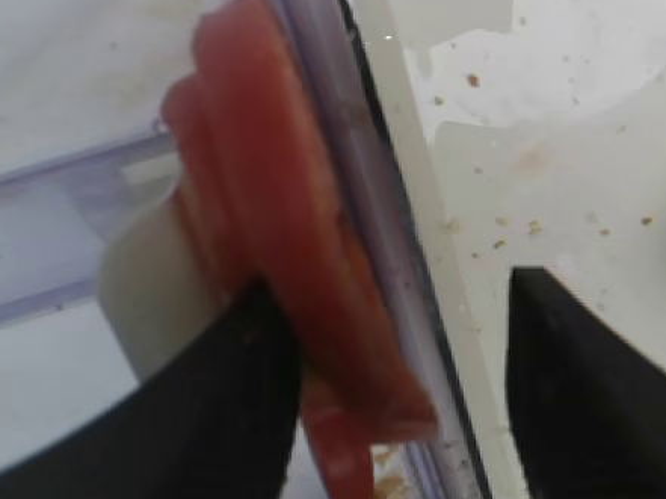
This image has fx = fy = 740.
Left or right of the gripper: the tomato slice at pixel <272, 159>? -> Looks like left.
